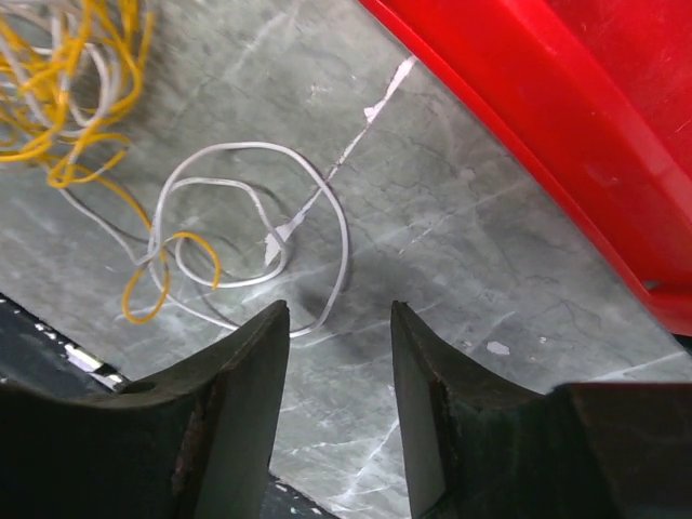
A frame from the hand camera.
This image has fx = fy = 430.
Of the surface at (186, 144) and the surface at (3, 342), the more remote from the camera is the surface at (3, 342).
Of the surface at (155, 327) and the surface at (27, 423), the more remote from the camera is the surface at (155, 327).
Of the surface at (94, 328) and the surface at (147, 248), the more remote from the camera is the surface at (94, 328).
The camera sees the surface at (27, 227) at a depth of seventeen centimetres.
